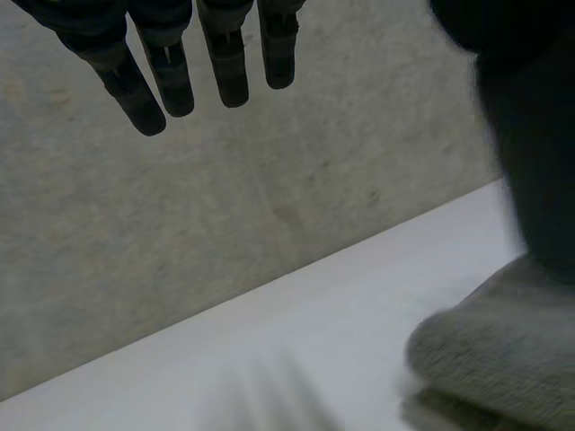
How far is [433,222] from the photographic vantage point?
65.2 centimetres

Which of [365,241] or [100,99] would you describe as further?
[365,241]

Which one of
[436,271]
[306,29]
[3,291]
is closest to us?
[436,271]

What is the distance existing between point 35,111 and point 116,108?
4.54 inches

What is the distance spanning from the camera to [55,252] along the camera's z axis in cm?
55.6

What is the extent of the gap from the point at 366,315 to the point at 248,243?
304 mm

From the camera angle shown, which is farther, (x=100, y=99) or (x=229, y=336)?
(x=100, y=99)

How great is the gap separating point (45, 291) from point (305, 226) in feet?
1.464

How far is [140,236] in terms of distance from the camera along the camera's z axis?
59.0 cm

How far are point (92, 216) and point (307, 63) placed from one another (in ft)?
1.516

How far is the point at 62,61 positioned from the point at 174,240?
0.329 metres

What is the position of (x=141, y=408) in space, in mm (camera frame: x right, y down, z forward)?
(-153, 198, 364)

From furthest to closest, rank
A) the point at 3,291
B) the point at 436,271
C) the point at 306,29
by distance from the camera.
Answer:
the point at 306,29, the point at 3,291, the point at 436,271

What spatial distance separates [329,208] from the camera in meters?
0.682

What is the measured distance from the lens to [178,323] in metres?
0.608

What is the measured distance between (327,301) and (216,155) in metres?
0.320

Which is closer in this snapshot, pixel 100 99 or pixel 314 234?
pixel 100 99

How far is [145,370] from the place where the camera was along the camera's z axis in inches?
17.96

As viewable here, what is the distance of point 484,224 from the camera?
1.773 feet

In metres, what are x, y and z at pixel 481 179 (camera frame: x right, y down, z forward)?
(0.428, -0.088, 0.778)

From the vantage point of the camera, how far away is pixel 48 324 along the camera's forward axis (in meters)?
0.558

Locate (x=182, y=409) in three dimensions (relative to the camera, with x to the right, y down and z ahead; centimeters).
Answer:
(-10.1, 18.2, 33.4)

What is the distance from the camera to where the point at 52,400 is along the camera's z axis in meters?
0.474
